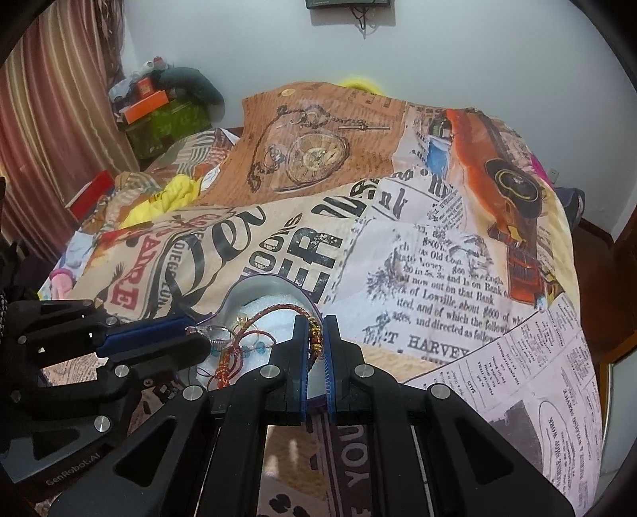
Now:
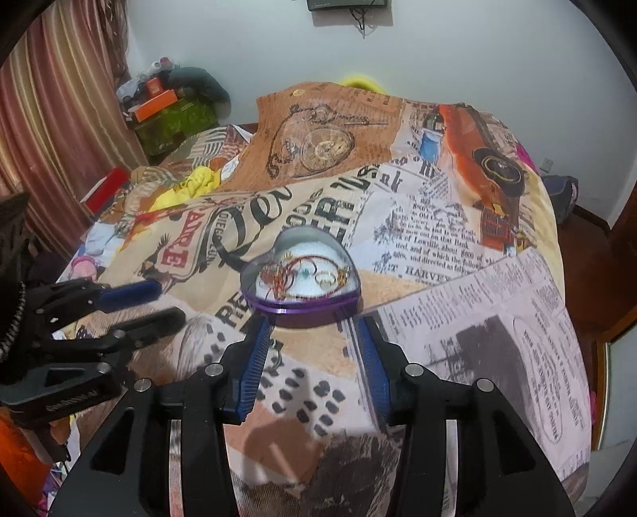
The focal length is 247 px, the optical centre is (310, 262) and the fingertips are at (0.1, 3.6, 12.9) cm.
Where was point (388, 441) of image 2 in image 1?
out of view
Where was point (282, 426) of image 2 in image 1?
out of view
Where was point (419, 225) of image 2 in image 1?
[431, 270]
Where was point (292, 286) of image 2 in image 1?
[241, 370]
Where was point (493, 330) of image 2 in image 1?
[514, 423]
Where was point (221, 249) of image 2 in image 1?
[175, 289]
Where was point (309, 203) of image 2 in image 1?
[281, 234]
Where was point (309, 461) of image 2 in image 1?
out of view
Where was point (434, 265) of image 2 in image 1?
[449, 332]
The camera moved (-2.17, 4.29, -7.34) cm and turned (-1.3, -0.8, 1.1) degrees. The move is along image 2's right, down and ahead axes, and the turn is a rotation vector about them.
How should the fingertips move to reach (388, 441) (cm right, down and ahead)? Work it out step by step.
Same point in image 1: out of view, so can't triangulate
Depth by eye: about 12.7 cm
Right of the camera: about 5.2 cm
Down from the camera: about 12.0 cm
Offset = (right, down, depth) - fingertips = (5.2, 12.0, 12.7) - (0.1, 3.6, 12.9) = (5.1, 8.4, -0.2) cm
Between the fingers? no
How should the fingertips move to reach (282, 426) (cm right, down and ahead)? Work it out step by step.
Same point in image 1: out of view, so can't triangulate
Depth by eye: about 14.1 cm
Right of the camera: about -1.9 cm
Down from the camera: about 11.2 cm
Offset = (right, down, depth) - fingertips = (-1.9, 11.2, 14.1) - (0.1, 3.6, 12.9) = (-2.0, 7.6, 1.2) cm
Between the fingers? no
